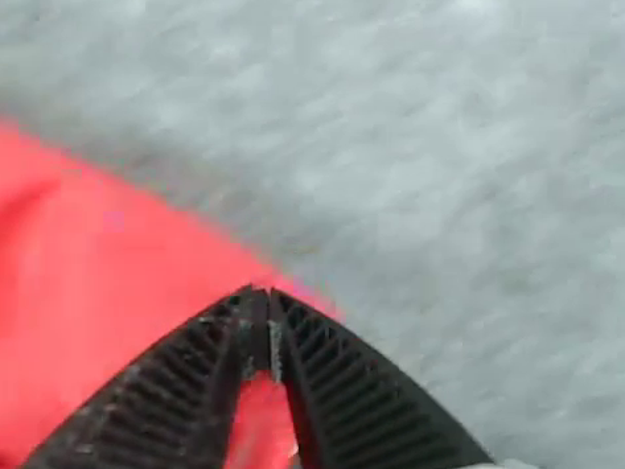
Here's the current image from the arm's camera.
Q: Along the viewing direction, how far away is the red shirt at (52, 299)? Tell me briefly.
A: 6.1 inches from the camera.
Q: Estimate the camera's range to the point at (50, 126). Tell me briefly.
A: Approximately 6.1 inches.
Q: how far apart the point at (481, 94) and the red shirt at (52, 299)
Tell me briefly.
A: roughly 5.3 inches
